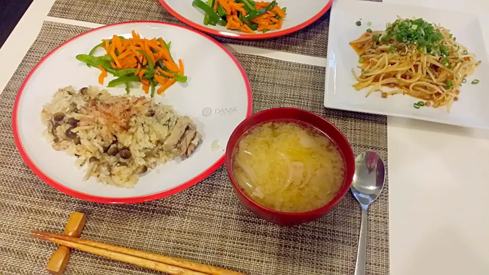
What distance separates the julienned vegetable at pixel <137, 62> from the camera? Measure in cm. 48.3
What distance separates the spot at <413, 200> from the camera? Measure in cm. 41.9
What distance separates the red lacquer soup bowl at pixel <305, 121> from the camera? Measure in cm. 38.9
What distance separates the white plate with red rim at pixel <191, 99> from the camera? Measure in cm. 46.5
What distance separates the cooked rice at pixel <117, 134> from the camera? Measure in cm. 41.3
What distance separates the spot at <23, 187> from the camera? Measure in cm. 41.6
